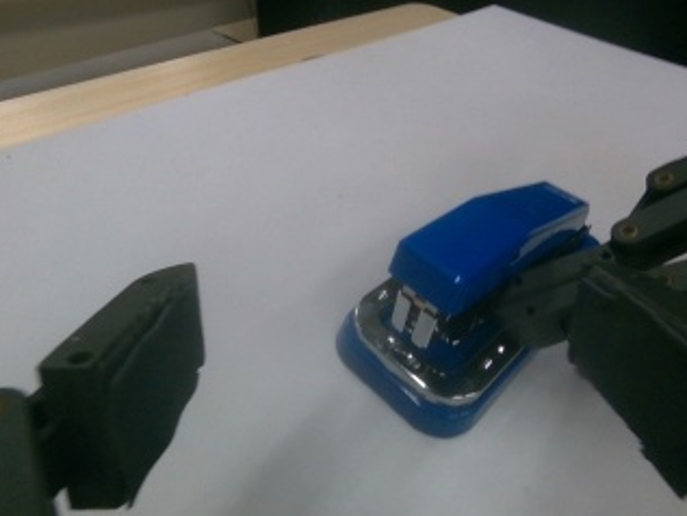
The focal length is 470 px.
pixel 519,406 depth value (centimetres): 17
pixel 133,200 camera distance (centimetres): 22
d_depth(pixel 341,261, the blue stapler at 488,241) (centimetres): 7
pixel 577,57 depth estimate (centimetres): 44
farther item, pixel 462,157 vs pixel 456,246: pixel 462,157
depth of pixel 146,365 (centimetres): 7
